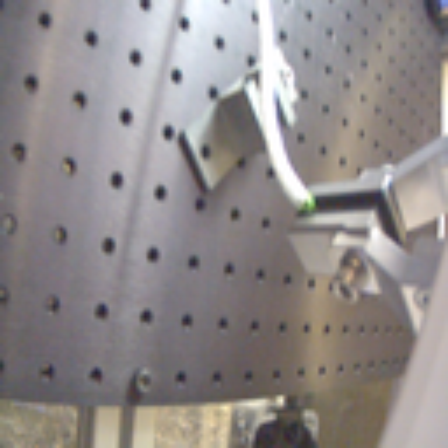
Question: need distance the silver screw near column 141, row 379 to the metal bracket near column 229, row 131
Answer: 0.118 metres

